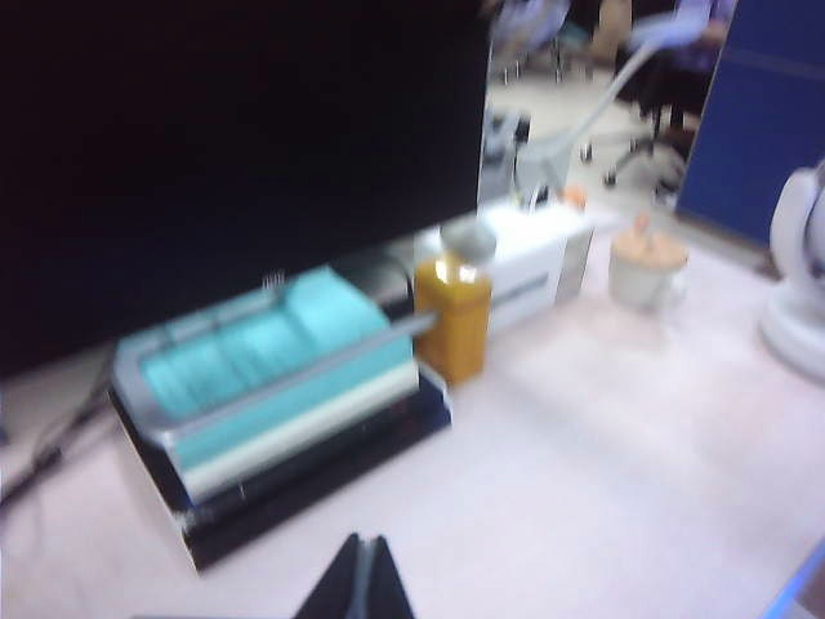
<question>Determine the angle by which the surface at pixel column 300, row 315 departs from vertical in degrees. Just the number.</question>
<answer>90</answer>
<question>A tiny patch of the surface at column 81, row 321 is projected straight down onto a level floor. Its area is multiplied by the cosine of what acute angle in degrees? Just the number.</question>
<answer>88</answer>
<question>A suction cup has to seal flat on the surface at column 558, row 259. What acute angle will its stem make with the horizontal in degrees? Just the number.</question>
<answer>0</answer>
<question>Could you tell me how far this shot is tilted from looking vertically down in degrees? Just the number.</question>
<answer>55</answer>
